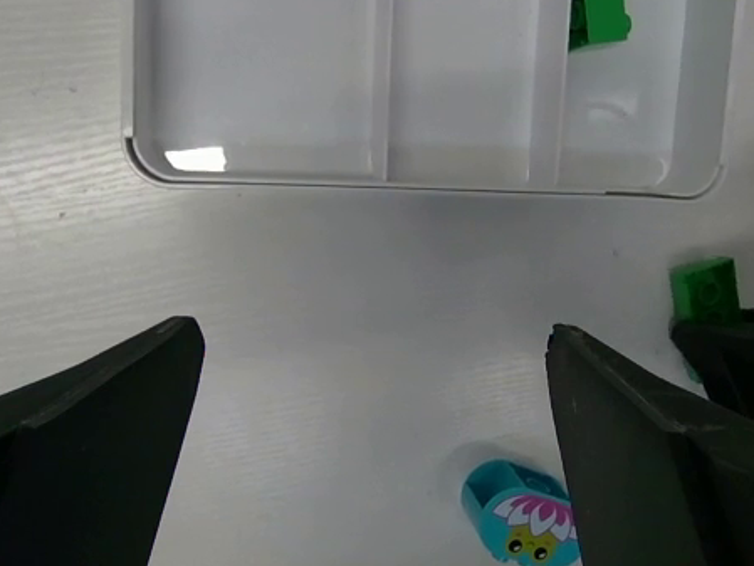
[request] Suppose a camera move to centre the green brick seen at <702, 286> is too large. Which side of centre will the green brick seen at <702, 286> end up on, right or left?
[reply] left
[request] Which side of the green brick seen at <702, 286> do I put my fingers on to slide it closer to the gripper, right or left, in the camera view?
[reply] right
